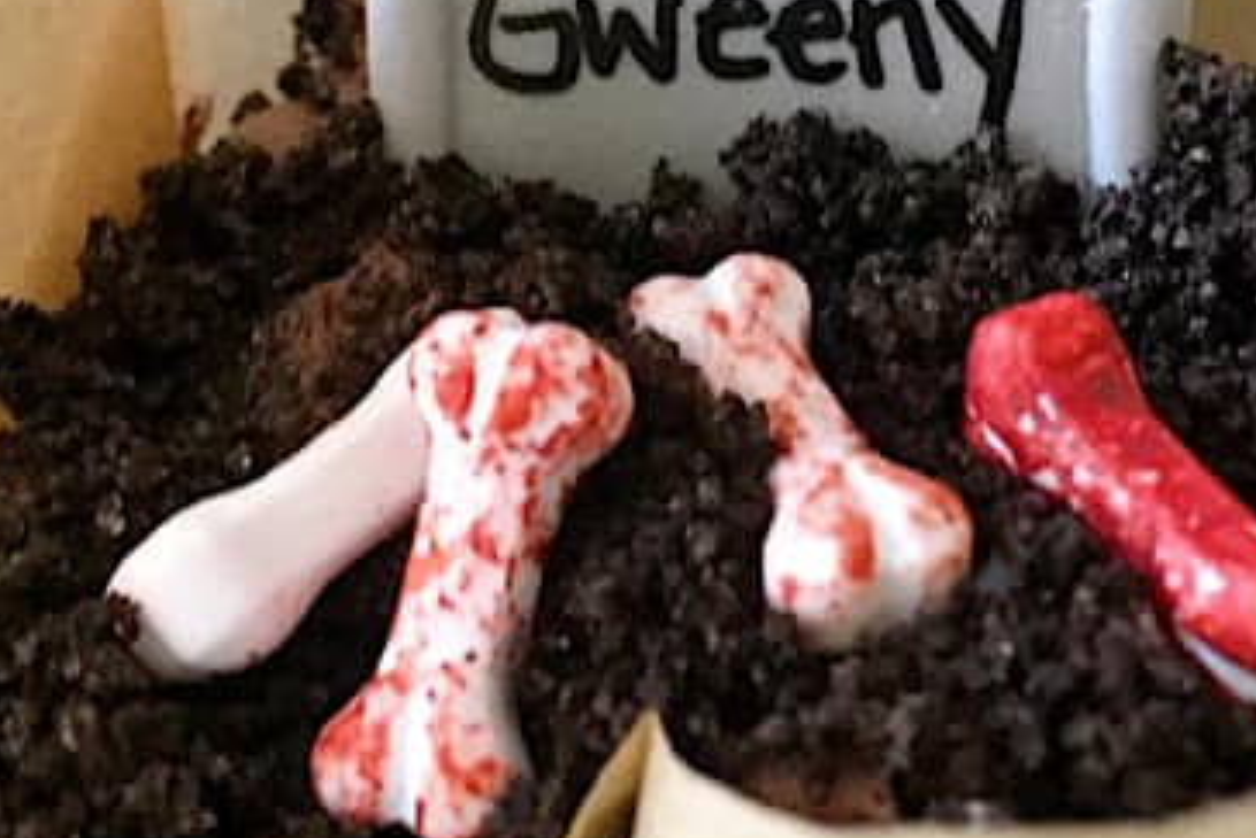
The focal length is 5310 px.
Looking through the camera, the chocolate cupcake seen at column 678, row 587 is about 17.4 cm away.
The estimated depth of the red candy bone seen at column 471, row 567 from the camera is 17.4 cm.
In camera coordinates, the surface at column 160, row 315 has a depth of 19.2 cm.
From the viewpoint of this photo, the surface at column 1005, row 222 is 19.1 cm away.
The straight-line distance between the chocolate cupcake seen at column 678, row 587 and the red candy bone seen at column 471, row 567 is 0.7 cm.
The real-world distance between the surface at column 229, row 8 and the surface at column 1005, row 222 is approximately 3.5 cm.
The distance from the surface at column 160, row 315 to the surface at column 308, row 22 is 1.6 cm.
